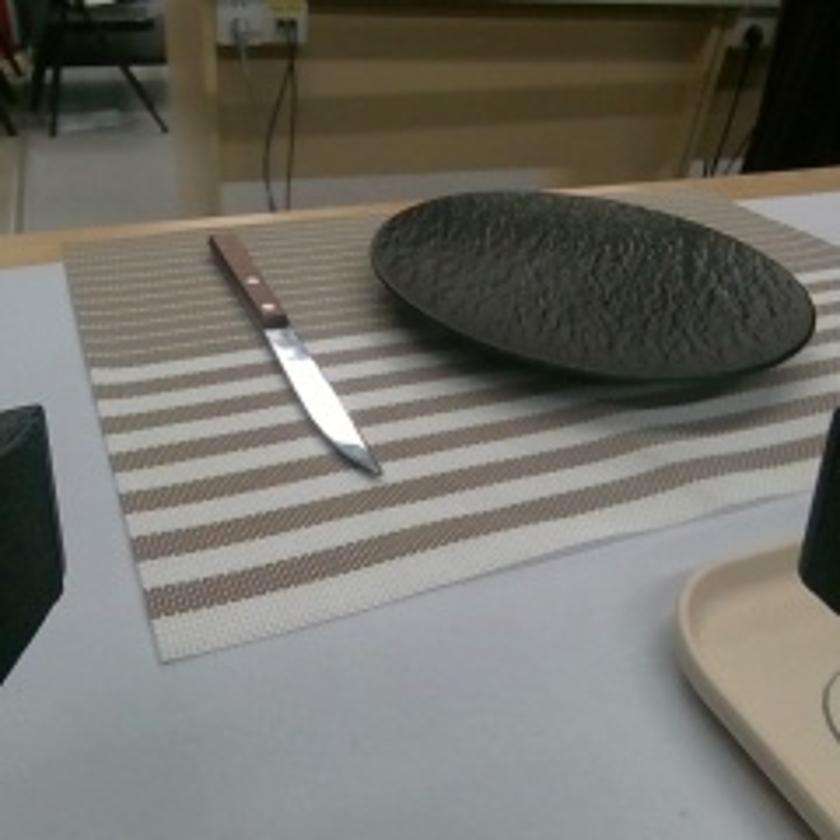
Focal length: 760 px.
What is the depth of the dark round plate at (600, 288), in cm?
34.9
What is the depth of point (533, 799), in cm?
17.5
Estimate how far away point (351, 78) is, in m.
1.54
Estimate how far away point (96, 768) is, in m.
0.18
